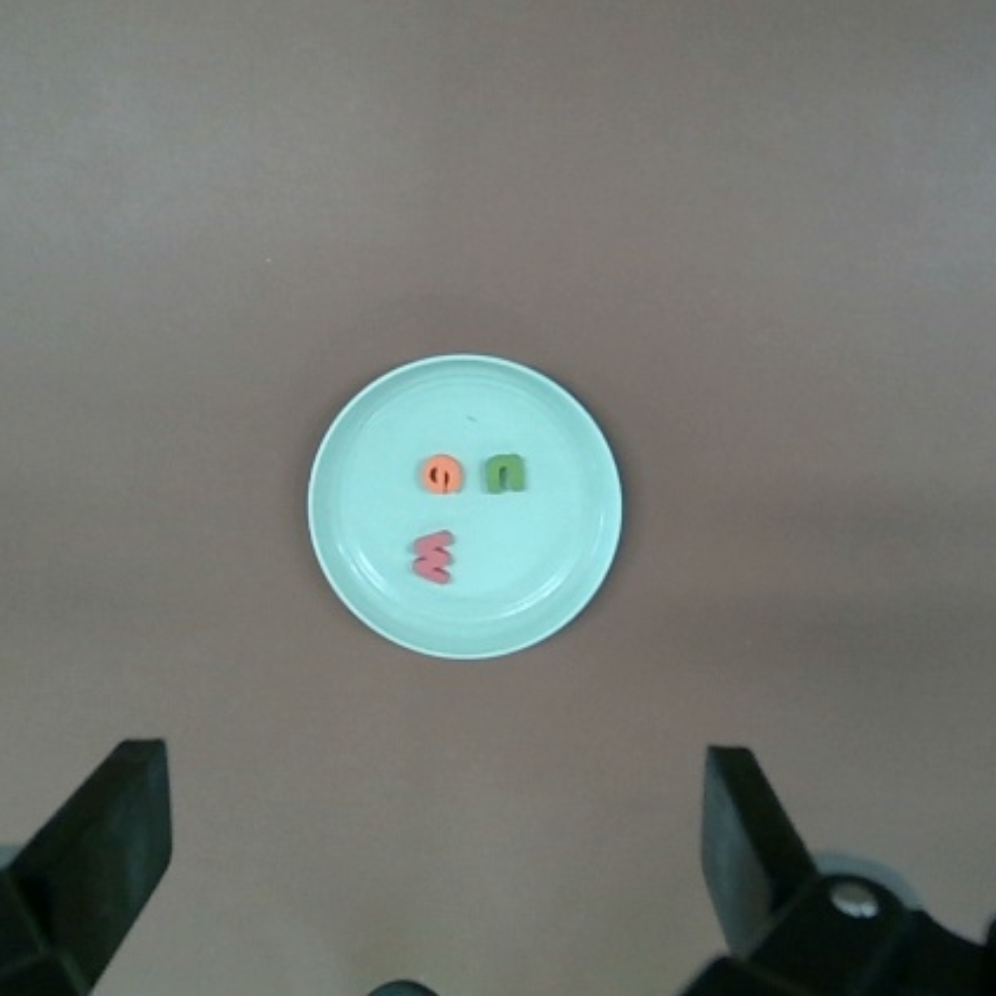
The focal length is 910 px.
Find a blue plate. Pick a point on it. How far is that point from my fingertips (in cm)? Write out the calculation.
Where the fingertips would meet: at (445, 766), depth ≈ 16.4 cm
Blue plate: at (533, 514), depth ≈ 59.8 cm
Forward = object depth − fingertip depth = 59.8 − 16.4 = 43.4 cm
Right of the fingertips ≈ 2.9 cm
Down from the fingertips ≈ -0.7 cm
Distance = √(forward² + right² + down²) = √(43.4² + 2.9² + (-0.7)²) = 43.5 cm
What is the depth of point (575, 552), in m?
0.59
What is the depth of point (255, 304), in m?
0.58
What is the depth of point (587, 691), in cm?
62.2
